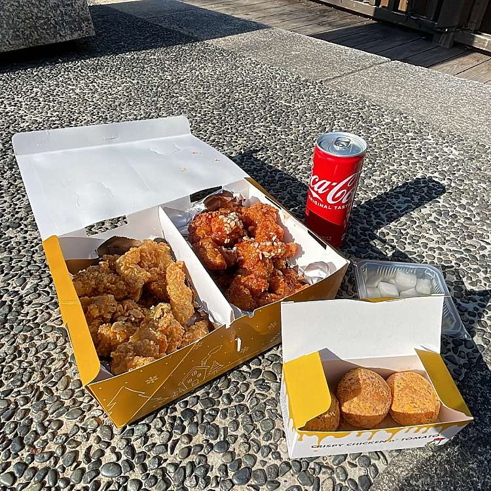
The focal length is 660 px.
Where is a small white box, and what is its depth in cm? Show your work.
Location: (364, 347)
Edges: (283, 371), (446, 367)
Apparent span = sqrt((446 - 283)^2 + (371 - 367)^2) = 163 px
Real span: about 13.2 cm
Depth = focal length * real span / apparent span = 660 * 13.2 / 163 = 53.4 cm
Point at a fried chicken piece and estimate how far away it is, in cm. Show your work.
Location: (104, 281)
Edges: (73, 275), (141, 288)
Apparent span = sqrt((141 - 73)^2 + (288 - 275)^2) = 69 px
Real span: about 6.2 cm
Depth = focal length * real span / apparent span = 660 * 6.2 / 69 = 59.3 cm
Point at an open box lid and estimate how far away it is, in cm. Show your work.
Location: (114, 171)
Edges: (23, 181), (232, 161)
Apparent span = sqrt((232 - 23)^2 + (181 - 161)^2) = 210 px
Real span: about 21.0 cm
Depth = focal length * real span / apparent span = 660 * 21.0 / 210 = 66.0 cm
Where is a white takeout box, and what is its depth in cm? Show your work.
Location: (143, 198)
Edges: (72, 129), (230, 368)
Apparent span = sqrt((230 - 72)^2 + (368 - 129)^2) = 287 px
Real span: about 27.1 cm
Depth = focal length * real span / apparent span = 660 * 27.1 / 287 = 62.3 cm
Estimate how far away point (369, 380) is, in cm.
52.8
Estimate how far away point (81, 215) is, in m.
0.60
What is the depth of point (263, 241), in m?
0.63
